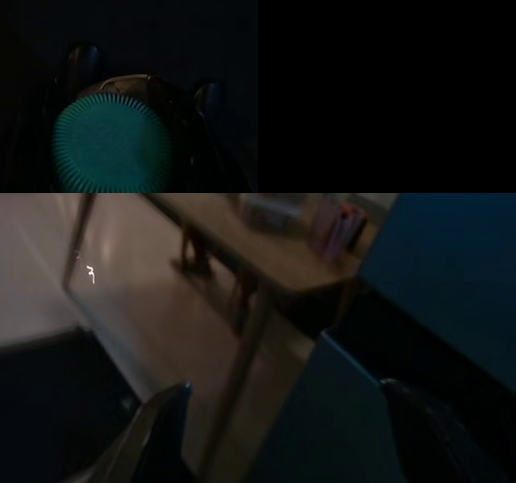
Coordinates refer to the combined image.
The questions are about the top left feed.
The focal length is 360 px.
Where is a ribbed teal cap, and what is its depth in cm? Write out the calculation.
Pixel: (111, 162)
Endpoints: (52, 162), (173, 162)
Size in the image = 173 - 52 = 121 px
Real size ≈ 2.7 cm
Depth = focal length × real size / size in the image = 360 × 2.7 / 121 = 8.0 cm
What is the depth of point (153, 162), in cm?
8.0
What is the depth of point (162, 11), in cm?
61.5
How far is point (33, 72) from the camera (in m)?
0.602
